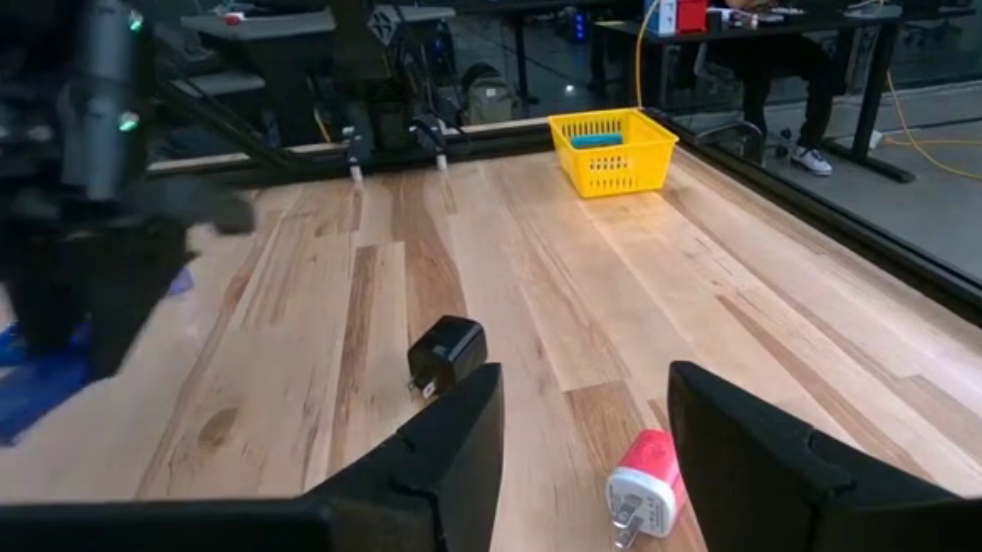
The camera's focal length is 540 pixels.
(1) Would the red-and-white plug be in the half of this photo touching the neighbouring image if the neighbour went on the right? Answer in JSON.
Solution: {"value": "yes"}
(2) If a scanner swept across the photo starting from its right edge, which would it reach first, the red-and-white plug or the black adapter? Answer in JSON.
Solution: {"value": "the red-and-white plug"}
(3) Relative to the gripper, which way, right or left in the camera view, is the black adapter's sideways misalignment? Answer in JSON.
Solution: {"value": "left"}
